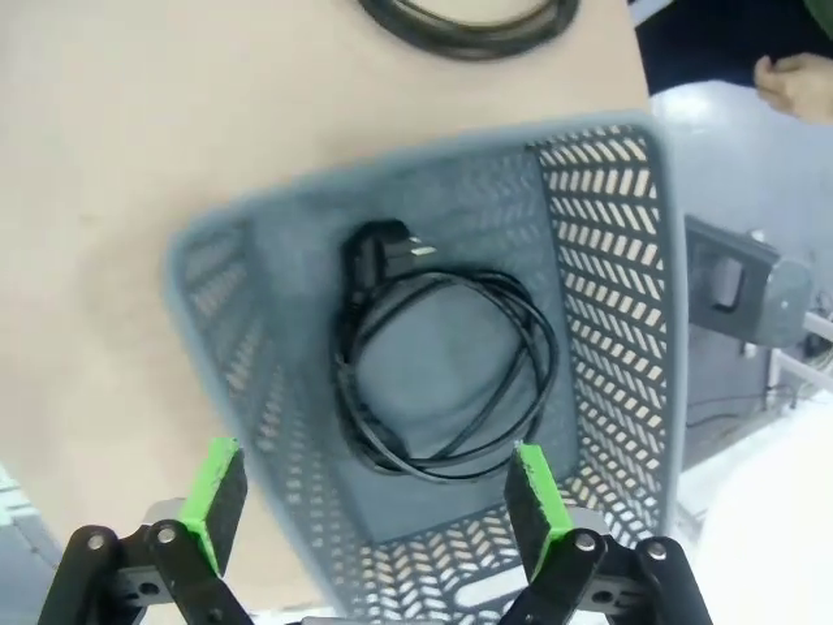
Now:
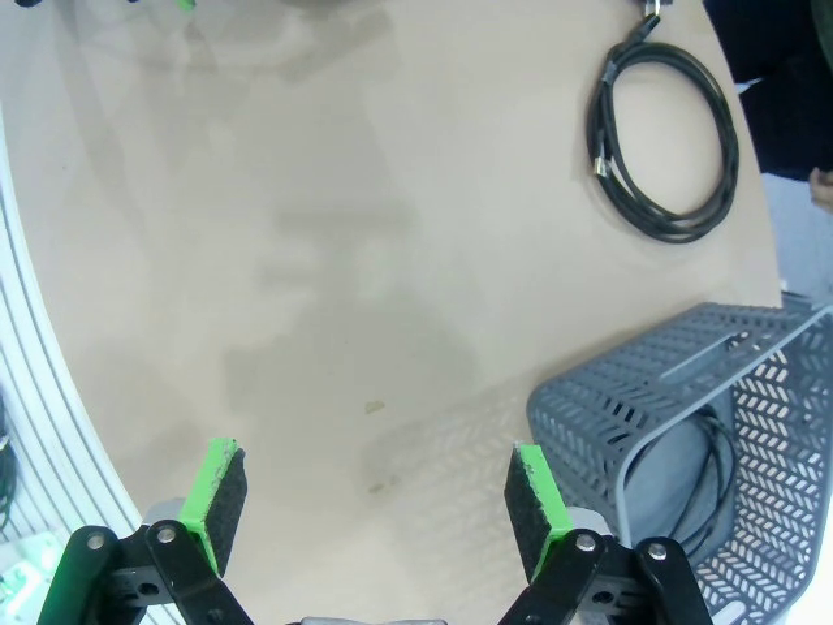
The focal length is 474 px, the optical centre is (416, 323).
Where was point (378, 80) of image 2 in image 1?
out of view
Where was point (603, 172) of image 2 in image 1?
out of view
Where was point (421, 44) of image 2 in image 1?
out of view
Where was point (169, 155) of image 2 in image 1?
out of view
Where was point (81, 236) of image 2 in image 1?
out of view
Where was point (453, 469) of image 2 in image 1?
[162, 296]
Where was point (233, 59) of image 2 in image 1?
out of view
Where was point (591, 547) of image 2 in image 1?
on the gripper
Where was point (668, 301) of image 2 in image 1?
[448, 131]
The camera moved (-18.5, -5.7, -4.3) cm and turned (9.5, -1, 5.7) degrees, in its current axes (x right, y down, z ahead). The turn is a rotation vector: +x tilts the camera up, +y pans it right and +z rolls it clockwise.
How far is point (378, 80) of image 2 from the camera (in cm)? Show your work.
Same point in image 1: out of view, so can't triangulate
Estimated depth: about 27.3 cm
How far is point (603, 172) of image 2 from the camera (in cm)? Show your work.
Same point in image 1: out of view, so can't triangulate
Estimated depth: about 30.0 cm
